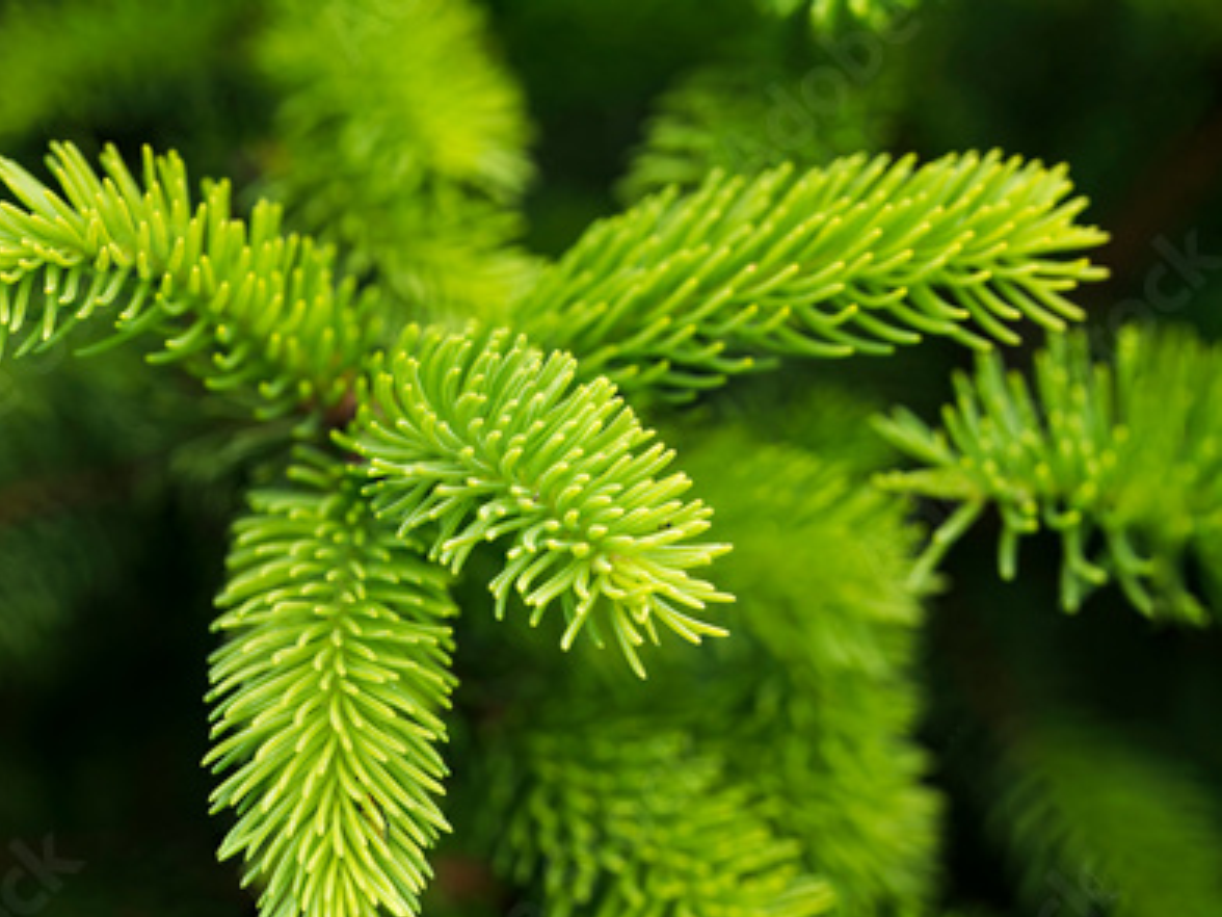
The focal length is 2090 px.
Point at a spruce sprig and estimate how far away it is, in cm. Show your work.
Pixel: (815, 266)
Endpoints: (515, 310), (1095, 229)
Size in the image = √((1095 - 515)² + (310 - 229)²) = 586 px
Physical size ≈ 6.5 cm
Distance = focal length × physical size / size in the image = 2090 × 6.5 / 586 = 23.2 cm
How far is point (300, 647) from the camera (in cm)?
22.1
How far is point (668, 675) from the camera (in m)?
0.273
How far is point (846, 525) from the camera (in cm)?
25.7
